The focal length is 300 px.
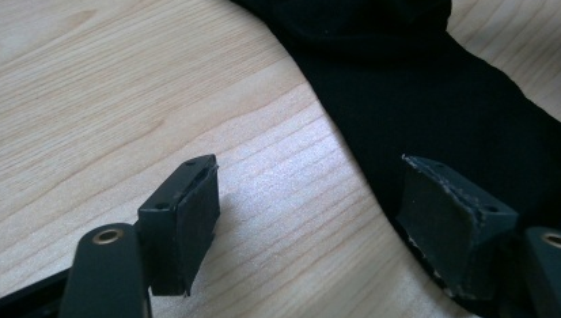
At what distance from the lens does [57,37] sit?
153mm

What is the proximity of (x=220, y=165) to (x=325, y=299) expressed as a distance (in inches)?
2.38

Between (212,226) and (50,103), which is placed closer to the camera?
(212,226)

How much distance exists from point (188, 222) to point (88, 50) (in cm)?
12.9

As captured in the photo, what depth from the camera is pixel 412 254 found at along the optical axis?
9.8 cm

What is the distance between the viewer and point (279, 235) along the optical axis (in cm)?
10.1

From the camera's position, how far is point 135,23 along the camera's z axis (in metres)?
0.159

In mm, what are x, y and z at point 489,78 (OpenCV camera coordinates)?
(91, -35, 127)

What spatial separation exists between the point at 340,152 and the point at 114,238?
0.083 m

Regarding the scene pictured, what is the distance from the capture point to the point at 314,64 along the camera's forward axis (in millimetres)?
138

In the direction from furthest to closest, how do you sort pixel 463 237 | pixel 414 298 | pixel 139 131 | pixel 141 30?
1. pixel 141 30
2. pixel 139 131
3. pixel 414 298
4. pixel 463 237

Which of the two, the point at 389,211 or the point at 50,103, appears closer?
the point at 389,211

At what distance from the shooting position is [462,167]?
10.0 centimetres

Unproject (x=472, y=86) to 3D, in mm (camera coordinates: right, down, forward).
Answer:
(82, -31, 124)

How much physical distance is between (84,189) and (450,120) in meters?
0.141

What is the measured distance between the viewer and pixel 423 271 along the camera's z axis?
0.095 m

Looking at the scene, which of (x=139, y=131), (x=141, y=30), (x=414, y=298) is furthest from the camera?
(x=141, y=30)

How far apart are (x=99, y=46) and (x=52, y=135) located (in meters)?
0.054

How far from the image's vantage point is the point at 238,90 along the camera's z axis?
0.441ft

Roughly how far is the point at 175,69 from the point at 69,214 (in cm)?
7.6

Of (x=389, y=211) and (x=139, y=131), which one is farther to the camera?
(x=139, y=131)

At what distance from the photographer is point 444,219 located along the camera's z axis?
73 millimetres

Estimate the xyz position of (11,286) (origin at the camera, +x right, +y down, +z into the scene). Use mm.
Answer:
(-85, 40, 93)
